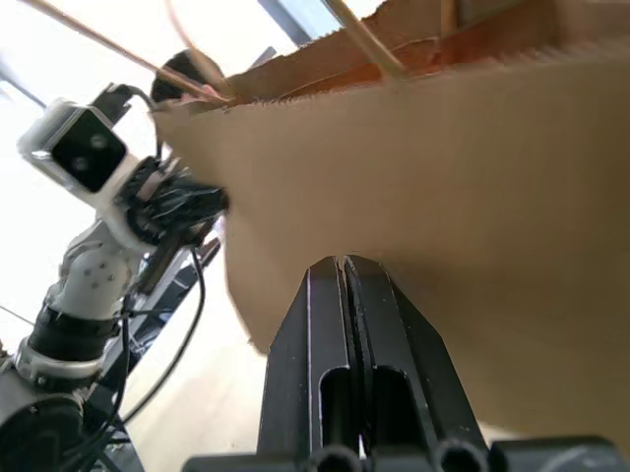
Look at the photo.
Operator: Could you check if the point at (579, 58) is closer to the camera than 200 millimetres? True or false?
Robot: true
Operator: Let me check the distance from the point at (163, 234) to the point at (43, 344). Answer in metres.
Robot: Estimated: 0.134 metres.
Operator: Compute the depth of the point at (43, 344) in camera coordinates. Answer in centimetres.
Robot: Roughly 27.8 centimetres from the viewpoint.
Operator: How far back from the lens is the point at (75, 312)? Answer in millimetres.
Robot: Around 280 millimetres.
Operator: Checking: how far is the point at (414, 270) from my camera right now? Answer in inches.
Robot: It's about 3.5 inches away.
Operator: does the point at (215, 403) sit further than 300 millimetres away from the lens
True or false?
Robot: true
